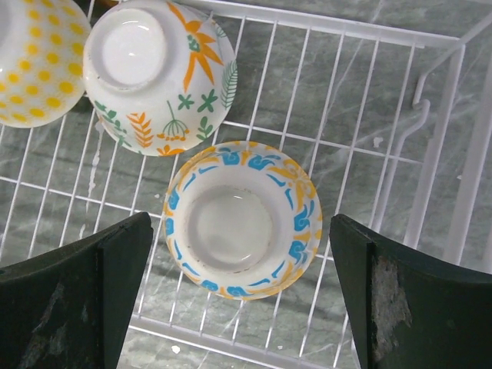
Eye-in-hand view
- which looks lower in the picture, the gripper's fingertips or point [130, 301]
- point [130, 301]
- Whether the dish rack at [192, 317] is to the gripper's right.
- no
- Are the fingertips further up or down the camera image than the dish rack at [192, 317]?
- up
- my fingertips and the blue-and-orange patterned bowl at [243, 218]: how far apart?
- about 29 mm
